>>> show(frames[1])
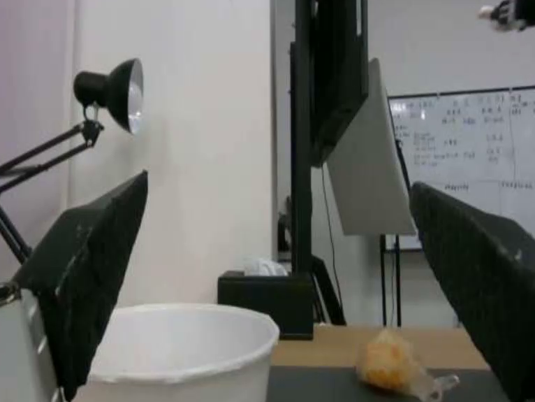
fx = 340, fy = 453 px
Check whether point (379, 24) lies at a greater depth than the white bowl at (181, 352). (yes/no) yes
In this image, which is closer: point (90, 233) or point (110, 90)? point (90, 233)
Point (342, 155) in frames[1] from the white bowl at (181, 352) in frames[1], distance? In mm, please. 1611mm
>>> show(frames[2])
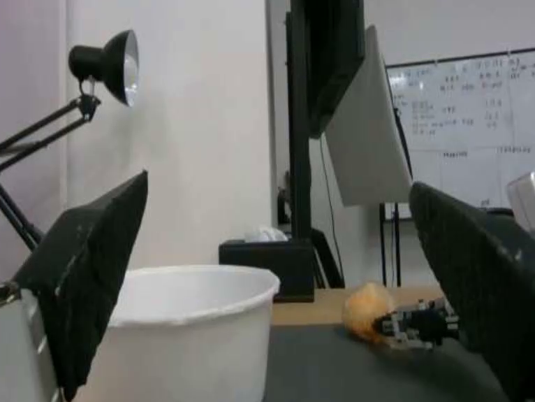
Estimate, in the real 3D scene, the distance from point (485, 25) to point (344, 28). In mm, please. 2628mm
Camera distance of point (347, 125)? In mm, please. 1882mm
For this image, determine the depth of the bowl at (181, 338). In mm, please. 258mm
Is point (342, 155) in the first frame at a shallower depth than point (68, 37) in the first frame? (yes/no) no
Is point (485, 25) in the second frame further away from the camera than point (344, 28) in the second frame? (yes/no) yes
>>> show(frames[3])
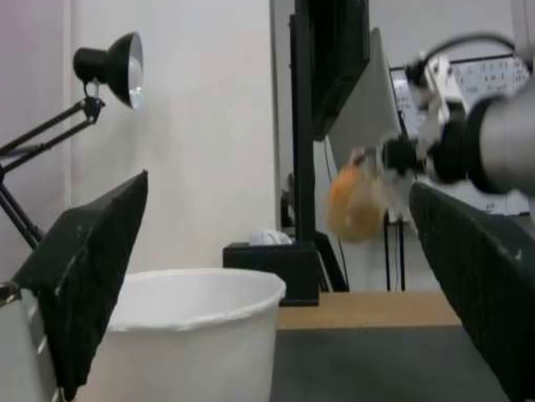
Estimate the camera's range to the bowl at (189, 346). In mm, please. 255mm
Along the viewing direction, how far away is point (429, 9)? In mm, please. 2816mm
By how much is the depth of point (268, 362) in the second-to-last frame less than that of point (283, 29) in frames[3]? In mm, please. 2511mm
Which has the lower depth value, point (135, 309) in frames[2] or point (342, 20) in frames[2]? point (135, 309) in frames[2]
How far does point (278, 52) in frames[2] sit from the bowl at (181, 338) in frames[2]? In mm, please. 2845mm
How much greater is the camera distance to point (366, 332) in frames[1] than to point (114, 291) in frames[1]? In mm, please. 645mm
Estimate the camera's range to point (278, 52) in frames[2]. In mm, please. 2905mm
